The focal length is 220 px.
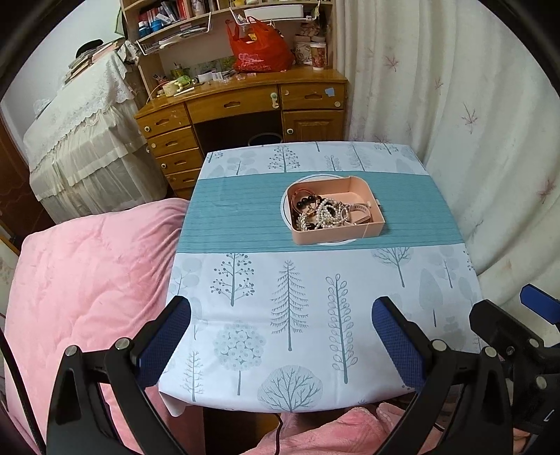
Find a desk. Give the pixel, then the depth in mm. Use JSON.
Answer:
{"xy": [242, 105], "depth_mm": 946}

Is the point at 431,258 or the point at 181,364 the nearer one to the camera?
the point at 181,364

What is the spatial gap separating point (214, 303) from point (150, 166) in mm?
1293

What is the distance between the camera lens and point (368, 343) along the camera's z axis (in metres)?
0.301

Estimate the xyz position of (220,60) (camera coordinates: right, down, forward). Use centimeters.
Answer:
(-40.6, -123.2, 107.5)

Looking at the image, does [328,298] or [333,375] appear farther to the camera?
[328,298]

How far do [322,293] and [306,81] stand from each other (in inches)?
38.93

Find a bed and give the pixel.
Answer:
[87,263]

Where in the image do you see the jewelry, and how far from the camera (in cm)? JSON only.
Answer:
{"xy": [323, 211], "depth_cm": 42.6}

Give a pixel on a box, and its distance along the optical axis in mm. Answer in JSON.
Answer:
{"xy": [337, 224], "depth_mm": 416}

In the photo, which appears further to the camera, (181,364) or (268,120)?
(268,120)

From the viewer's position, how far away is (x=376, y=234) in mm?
403

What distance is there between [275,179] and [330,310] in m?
0.337

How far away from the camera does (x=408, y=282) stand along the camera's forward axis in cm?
34.8

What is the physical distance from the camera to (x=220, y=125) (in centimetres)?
132.1

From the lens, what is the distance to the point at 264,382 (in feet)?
0.937

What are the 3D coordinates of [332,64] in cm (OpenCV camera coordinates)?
(32.4, -104.4, 95.3)

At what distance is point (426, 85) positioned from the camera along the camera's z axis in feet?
1.287

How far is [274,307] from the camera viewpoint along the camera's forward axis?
0.355 m

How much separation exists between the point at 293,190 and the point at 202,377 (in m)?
0.407

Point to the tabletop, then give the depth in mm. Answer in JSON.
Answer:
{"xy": [245, 315], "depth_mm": 351}

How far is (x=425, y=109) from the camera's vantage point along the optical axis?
0.450 metres
